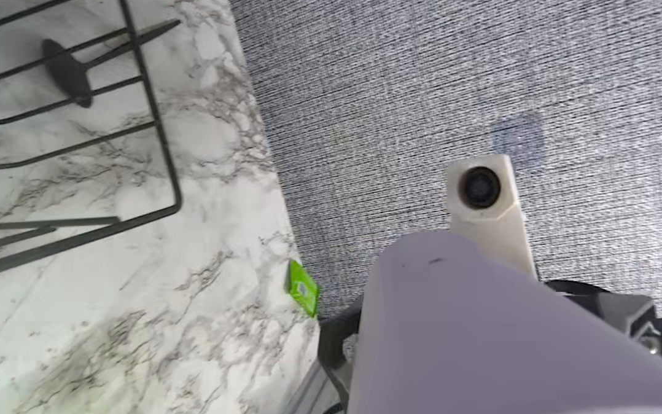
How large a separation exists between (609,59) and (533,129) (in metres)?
0.110

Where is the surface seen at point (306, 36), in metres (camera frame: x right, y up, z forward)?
(-0.035, 0.229, 0.605)

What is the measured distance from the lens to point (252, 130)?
1.832ft

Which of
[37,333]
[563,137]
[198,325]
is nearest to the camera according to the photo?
[37,333]

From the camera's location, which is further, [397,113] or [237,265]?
[397,113]

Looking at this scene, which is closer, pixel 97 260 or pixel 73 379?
pixel 73 379

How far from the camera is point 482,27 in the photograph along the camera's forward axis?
1.773ft

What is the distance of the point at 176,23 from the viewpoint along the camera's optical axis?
44.6 centimetres

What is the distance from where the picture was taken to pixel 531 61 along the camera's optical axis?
0.534m

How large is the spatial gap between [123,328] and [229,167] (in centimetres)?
22.2

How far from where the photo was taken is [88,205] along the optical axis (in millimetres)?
320

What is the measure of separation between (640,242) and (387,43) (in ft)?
1.384

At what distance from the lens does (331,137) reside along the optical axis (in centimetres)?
63.3

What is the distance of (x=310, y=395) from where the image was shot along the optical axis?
1.899ft

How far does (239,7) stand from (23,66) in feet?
1.271

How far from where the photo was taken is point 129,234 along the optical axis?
13.81 inches

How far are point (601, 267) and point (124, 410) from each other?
0.598 meters

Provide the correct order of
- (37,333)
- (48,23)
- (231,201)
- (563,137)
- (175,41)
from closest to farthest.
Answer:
1. (37,333)
2. (48,23)
3. (175,41)
4. (231,201)
5. (563,137)

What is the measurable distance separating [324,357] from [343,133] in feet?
1.599

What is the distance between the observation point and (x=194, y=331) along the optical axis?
40.1 cm

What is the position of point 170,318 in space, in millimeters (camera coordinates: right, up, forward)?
(-148, -97, 376)

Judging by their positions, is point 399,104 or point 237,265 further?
point 399,104

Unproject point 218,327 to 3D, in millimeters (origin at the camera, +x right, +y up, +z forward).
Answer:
(-119, -120, 432)
